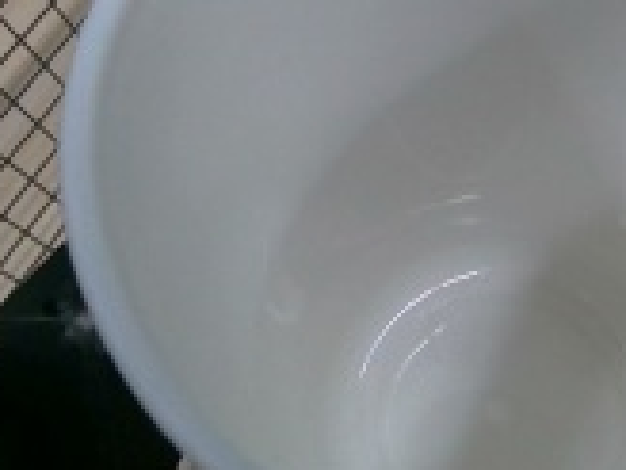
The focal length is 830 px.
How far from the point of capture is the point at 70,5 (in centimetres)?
33.6

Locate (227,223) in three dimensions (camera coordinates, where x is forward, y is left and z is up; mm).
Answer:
(78, 7, 1)

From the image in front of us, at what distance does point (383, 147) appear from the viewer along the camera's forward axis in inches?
3.82

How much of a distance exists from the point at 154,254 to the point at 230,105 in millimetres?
18

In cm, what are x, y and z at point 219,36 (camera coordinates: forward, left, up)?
(6.9, 0.7, 1.6)

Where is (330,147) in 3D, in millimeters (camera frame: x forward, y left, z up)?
(91, -2, 10)

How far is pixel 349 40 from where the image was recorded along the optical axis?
81 millimetres

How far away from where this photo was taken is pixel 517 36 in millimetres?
86

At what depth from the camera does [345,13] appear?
78 mm

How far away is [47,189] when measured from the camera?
31.1cm

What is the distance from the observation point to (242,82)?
0.074m

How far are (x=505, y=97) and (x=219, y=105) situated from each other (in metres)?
0.037

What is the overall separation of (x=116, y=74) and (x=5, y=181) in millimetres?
275

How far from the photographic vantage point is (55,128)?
320mm

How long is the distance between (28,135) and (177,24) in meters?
0.273

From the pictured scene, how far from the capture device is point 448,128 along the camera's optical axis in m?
0.097
